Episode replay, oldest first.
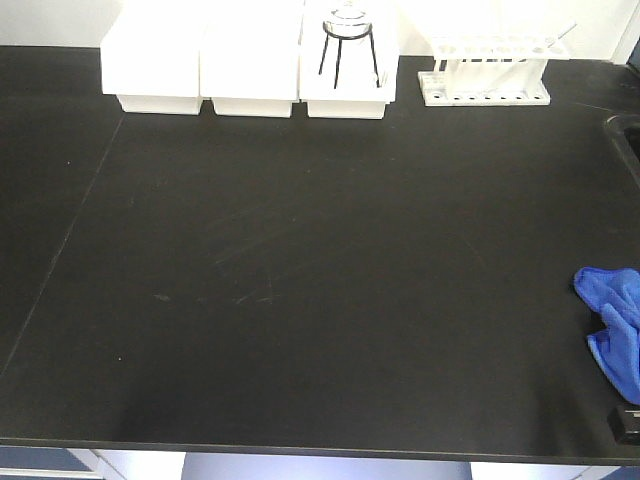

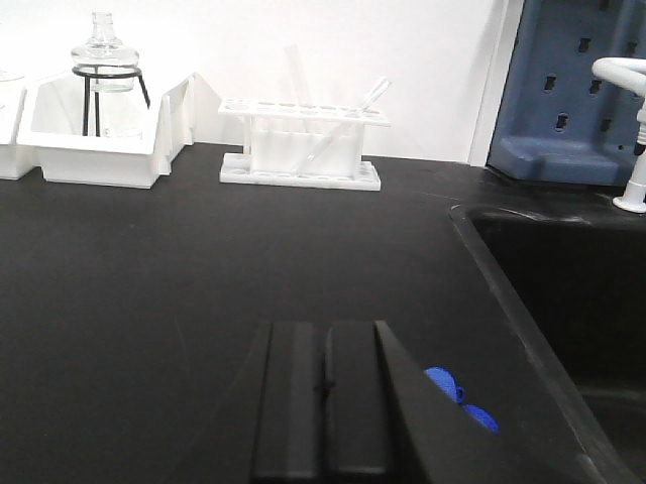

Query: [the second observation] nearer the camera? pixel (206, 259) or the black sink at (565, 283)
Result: pixel (206, 259)
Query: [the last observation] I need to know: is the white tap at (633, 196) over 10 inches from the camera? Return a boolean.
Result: True
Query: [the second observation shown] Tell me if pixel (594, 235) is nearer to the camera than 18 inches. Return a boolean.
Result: False
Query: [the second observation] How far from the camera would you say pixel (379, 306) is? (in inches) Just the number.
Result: 17.2
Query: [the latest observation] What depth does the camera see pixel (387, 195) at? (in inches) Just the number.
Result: 26.7
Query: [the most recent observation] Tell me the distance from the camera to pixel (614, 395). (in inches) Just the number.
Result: 29.6
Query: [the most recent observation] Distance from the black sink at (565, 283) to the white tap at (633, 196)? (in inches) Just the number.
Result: 6.3
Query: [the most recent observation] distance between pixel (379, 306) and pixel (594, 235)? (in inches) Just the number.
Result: 15.0
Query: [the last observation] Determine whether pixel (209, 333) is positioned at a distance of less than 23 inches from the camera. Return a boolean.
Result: True
